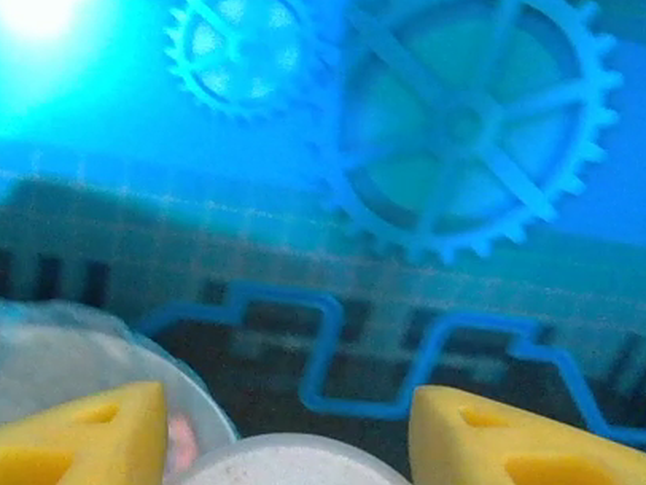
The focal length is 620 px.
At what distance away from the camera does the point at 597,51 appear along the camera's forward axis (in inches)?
21.20

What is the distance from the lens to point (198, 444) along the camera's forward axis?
444mm

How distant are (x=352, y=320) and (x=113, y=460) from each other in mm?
581

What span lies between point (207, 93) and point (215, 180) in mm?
80

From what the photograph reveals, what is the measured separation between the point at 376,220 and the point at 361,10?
195 mm

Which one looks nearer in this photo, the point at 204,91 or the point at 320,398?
the point at 204,91

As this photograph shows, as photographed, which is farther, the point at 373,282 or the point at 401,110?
the point at 373,282

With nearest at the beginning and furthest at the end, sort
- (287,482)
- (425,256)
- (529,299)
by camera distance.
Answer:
(287,482)
(425,256)
(529,299)

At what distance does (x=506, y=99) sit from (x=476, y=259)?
0.547 ft

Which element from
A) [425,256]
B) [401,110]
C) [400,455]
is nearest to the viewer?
[401,110]

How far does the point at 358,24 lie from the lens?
0.489m

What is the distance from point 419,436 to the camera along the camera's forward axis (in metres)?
0.091

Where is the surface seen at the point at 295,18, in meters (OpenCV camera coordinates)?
(-0.022, -0.177, 0.477)

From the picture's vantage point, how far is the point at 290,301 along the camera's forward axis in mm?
618

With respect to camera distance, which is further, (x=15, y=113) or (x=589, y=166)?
(x=589, y=166)

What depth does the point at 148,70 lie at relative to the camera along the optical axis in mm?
477

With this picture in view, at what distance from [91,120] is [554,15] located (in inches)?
15.49

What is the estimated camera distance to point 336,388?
27.11 inches

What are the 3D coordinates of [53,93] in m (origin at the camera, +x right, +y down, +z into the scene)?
(-0.215, -0.119, 0.472)

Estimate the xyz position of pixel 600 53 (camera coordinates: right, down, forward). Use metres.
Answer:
(0.240, -0.164, 0.540)

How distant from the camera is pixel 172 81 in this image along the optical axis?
485 millimetres

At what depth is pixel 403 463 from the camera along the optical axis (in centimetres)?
76.8

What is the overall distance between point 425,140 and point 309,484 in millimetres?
501
